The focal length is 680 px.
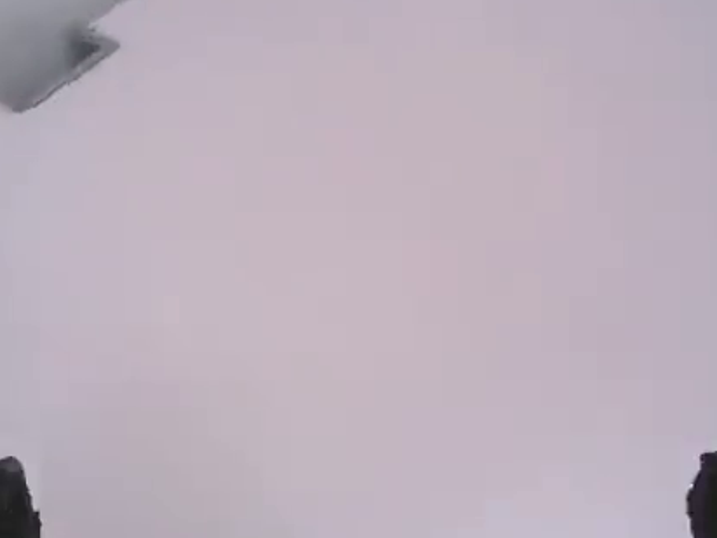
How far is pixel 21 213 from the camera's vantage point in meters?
0.288

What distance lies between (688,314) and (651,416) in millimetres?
47

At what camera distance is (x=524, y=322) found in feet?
0.826

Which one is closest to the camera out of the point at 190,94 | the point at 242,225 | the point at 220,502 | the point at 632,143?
the point at 220,502

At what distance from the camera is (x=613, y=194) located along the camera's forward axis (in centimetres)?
28.8

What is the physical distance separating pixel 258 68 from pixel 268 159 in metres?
0.066

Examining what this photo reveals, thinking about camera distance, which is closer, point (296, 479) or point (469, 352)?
point (296, 479)

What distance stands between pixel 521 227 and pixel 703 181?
3.42 inches

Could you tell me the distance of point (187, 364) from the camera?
0.244 metres

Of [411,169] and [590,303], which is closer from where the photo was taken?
[590,303]

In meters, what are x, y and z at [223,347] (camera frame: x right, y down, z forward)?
(-0.049, 0.028, 0.248)

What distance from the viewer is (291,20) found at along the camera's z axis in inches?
14.49

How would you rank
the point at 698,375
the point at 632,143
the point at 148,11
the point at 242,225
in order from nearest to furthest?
the point at 698,375
the point at 242,225
the point at 632,143
the point at 148,11

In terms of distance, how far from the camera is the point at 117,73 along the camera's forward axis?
13.52 inches

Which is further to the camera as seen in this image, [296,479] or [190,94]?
[190,94]

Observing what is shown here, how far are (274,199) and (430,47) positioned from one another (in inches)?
5.05

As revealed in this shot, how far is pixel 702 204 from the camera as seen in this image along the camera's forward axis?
284mm

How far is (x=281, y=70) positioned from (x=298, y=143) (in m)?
0.055

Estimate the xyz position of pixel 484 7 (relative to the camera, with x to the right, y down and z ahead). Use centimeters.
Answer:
(7.0, -14.5, 37.2)

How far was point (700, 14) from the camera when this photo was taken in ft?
1.199

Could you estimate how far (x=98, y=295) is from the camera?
0.262 metres

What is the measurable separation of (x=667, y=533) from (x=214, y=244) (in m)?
0.190

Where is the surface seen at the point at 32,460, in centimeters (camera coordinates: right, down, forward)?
(-10.7, 6.3, 22.4)
